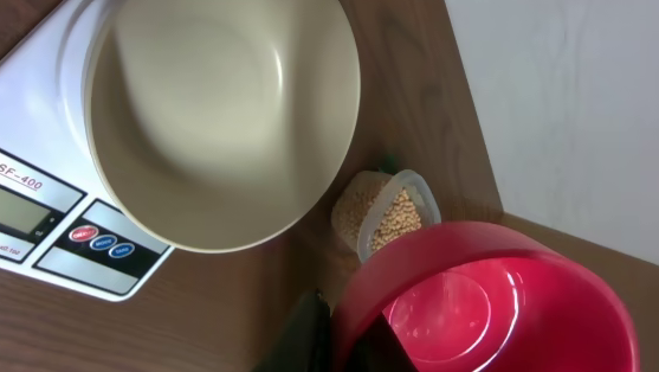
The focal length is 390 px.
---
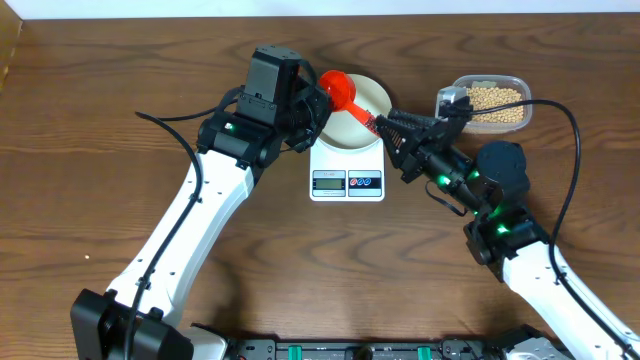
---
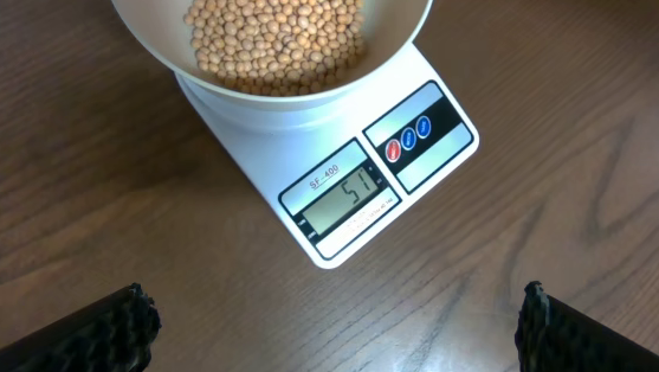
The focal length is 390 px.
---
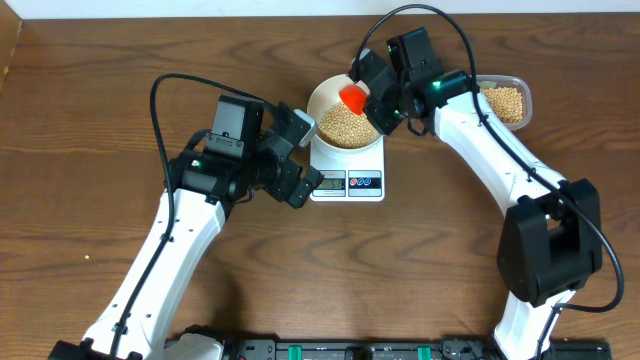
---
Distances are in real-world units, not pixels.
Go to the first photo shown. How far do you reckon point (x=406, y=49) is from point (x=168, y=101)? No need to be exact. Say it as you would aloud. Thirty-one centimetres.
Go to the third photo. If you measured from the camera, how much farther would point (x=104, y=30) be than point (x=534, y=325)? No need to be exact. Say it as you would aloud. Nineteen centimetres.
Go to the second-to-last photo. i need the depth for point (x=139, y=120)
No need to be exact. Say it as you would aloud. Twenty-seven centimetres.
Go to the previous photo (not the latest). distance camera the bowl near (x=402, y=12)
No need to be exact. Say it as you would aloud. Twenty-two centimetres.
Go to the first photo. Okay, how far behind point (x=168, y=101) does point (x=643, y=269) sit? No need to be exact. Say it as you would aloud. Fifty-one centimetres.
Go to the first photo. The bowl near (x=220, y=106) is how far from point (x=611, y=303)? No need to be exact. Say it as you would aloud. Twenty-four centimetres.
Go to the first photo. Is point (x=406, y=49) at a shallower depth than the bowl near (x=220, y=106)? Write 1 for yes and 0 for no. 0
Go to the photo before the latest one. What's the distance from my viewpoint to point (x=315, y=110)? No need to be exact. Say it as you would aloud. Twenty-four centimetres.
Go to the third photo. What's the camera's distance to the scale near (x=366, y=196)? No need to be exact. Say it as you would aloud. Twenty-six centimetres.
